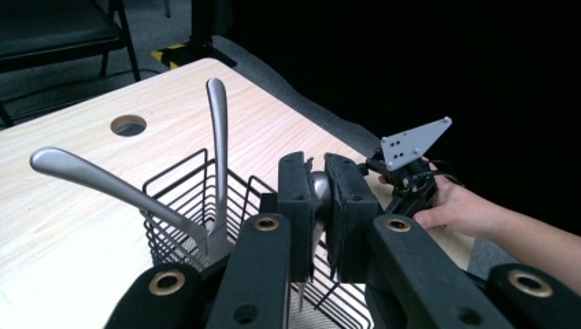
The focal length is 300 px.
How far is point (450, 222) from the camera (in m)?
0.377
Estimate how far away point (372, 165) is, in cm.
44.3
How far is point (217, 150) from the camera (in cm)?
26.2
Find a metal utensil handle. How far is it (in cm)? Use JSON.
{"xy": [55, 162], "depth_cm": 18.3}
